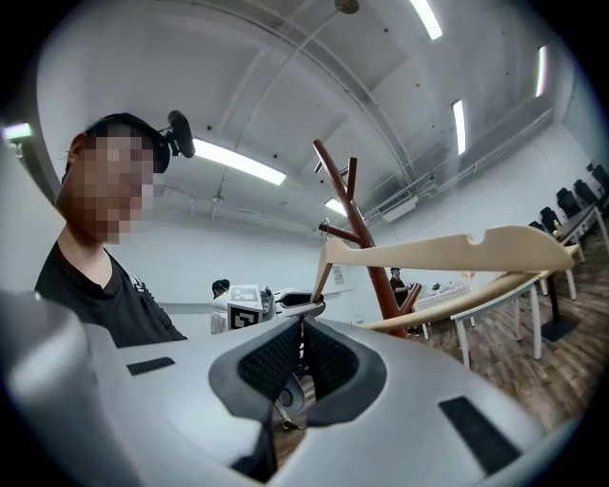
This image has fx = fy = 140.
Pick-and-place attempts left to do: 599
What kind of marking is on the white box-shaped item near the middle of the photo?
It has a black-and-white square marker that looks a bit like a QR code.

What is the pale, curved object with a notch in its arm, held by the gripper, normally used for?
Hanging up clothes

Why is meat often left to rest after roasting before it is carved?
Resting helps the meat keep its juices when it is cut.

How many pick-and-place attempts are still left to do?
599 attempts

Distance of the brown coat rack at (346, 204) from the lens? (in cm) Answer in JSON.
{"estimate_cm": 33}

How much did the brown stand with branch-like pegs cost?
Can't tell from the photo

